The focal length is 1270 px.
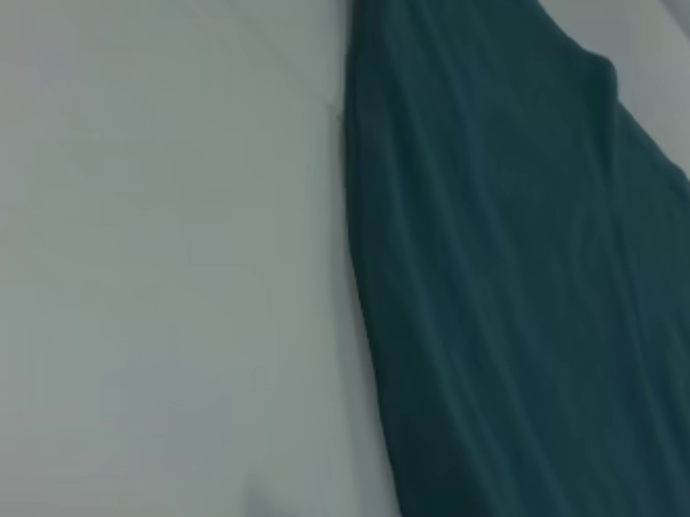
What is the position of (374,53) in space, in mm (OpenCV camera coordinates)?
(9, -65, 410)

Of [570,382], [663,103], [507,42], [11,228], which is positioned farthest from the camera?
[663,103]

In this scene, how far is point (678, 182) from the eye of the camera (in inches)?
26.54

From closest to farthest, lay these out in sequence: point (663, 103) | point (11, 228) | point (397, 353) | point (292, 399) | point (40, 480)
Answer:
point (40, 480) → point (11, 228) → point (292, 399) → point (397, 353) → point (663, 103)

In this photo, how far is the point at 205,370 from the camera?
249 mm

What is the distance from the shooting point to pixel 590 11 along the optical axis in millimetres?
749

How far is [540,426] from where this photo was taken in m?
0.367

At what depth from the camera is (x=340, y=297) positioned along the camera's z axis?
1.039 ft

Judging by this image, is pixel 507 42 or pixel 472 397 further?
pixel 507 42

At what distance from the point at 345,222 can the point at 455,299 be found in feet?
0.134

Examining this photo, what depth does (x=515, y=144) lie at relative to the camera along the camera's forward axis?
19.24 inches

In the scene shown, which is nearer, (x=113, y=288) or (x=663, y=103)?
(x=113, y=288)

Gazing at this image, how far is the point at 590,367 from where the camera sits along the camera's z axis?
43.1 cm

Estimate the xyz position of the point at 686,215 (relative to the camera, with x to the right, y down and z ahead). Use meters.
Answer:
(0.169, -0.021, 0.659)

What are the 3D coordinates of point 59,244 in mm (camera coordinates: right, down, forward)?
(-52, -3, 230)

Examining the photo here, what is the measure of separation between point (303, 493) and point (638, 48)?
602mm

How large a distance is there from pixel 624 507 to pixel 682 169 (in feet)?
1.233

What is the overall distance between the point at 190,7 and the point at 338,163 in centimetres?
6.1

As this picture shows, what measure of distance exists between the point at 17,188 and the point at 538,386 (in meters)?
0.200

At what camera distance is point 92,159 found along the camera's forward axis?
0.254 meters

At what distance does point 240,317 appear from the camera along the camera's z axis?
0.888 feet

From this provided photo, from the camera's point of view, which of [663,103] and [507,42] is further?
[663,103]

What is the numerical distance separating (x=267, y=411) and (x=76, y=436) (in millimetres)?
61
